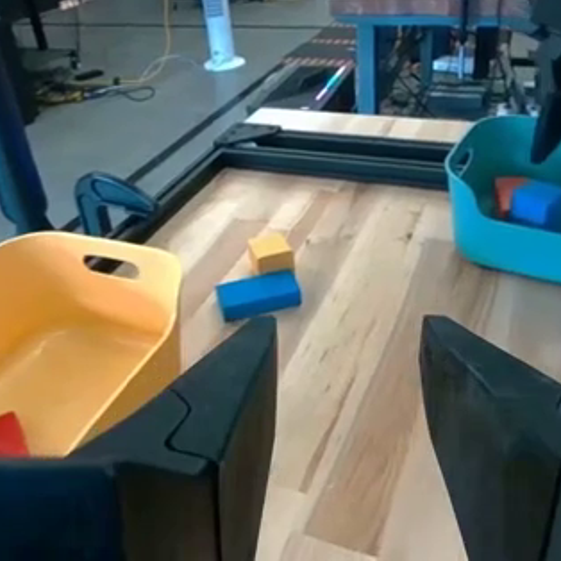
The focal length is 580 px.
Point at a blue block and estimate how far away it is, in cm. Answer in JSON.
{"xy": [252, 295], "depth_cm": 43.1}
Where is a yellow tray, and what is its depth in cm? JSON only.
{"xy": [38, 338], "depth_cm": 41.0}
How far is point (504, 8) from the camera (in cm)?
143.6
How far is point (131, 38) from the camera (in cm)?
471.4
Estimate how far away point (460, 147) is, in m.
0.474
